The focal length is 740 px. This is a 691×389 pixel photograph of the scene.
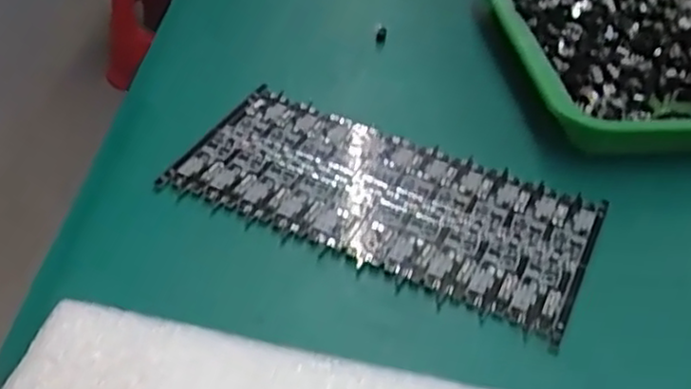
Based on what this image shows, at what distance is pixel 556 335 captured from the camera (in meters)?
0.247

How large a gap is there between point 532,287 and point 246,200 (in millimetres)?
113

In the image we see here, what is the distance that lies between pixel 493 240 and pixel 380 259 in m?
0.045

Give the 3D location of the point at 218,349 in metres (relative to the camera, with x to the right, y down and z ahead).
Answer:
(-0.039, 0.048, 0.227)

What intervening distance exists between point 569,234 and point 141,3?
1.625 metres

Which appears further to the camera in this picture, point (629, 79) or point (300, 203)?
point (629, 79)

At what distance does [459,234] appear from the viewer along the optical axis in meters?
0.281

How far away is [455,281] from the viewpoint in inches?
10.33

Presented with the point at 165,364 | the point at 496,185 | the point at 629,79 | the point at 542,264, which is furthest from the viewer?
the point at 629,79

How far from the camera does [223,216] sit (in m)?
0.286

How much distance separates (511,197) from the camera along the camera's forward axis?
0.979 ft

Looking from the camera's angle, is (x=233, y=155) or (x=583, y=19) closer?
(x=233, y=155)

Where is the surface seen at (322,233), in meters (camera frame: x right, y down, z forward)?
(-0.009, 0.015, 0.277)

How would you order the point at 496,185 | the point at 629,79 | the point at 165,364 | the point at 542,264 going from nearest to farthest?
the point at 165,364 < the point at 542,264 < the point at 496,185 < the point at 629,79

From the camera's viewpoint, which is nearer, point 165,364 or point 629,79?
point 165,364

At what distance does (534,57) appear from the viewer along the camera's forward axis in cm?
34.1

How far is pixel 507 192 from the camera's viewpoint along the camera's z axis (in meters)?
0.300

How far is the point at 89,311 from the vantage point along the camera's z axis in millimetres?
232

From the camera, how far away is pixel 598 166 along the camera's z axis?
13.33 inches

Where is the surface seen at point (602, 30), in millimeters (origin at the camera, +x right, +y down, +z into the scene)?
(134, -85, 384)

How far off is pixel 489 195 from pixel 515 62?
0.091 metres

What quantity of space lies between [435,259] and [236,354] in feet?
0.273

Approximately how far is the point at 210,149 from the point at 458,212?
106mm
